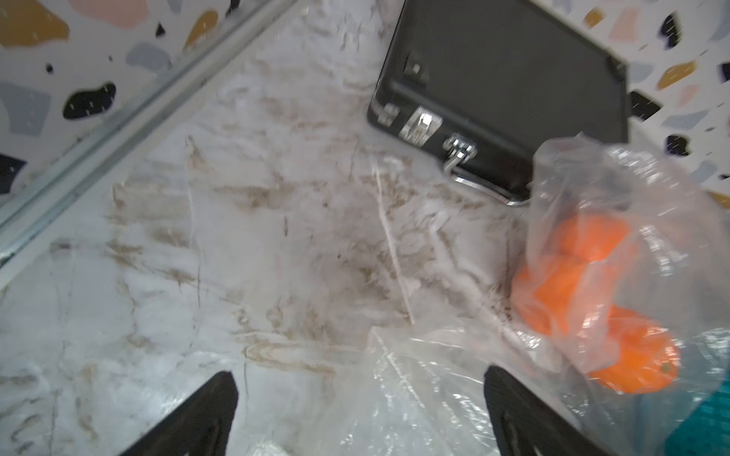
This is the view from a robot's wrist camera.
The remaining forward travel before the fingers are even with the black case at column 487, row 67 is 0.211 m.
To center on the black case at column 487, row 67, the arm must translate right.
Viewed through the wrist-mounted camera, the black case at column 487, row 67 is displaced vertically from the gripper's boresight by 0.112 m up.
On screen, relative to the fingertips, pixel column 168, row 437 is lower.
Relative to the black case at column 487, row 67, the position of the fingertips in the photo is lower.
